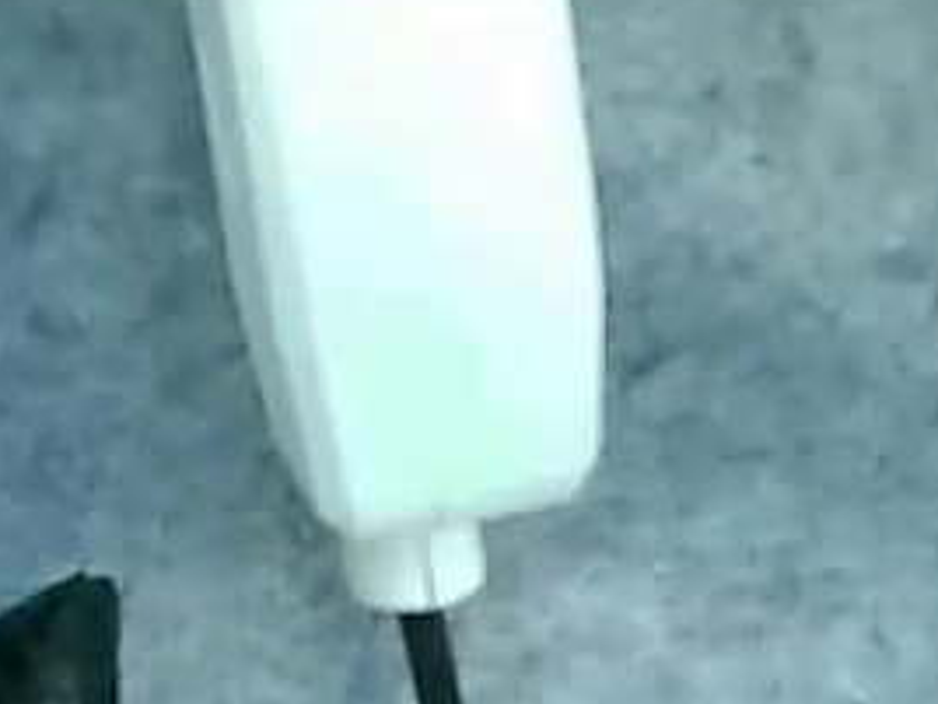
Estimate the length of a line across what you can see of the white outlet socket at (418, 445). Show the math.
Real size ≈ 2.1 cm
Edge pixels: (289, 462), (602, 422)
Size in the image = sqrt((602 - 289)^2 + (462 - 422)^2) = 316 px
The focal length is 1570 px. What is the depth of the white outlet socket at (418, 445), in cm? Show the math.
Depth = focal length * real size / size in the image = 1570 * 2.1 / 316 = 10.4 cm
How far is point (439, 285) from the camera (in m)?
0.104
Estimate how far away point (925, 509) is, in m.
0.130
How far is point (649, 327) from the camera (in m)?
0.128
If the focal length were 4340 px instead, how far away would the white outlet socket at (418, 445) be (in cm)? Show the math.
Depth = focal length * real size / size in the image = 4340 * 2.1 / 316 = 28.8 cm
